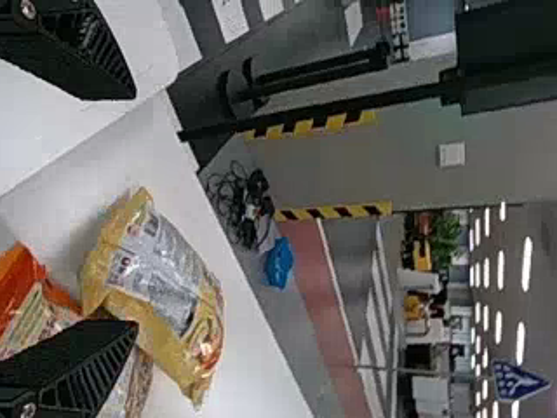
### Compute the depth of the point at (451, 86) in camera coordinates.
1.15 m

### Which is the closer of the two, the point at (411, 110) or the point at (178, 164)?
the point at (178, 164)

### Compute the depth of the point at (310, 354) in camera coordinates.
3.26 m

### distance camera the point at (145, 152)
0.49 m

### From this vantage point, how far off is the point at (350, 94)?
2.19 m

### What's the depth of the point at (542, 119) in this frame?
1.83 m

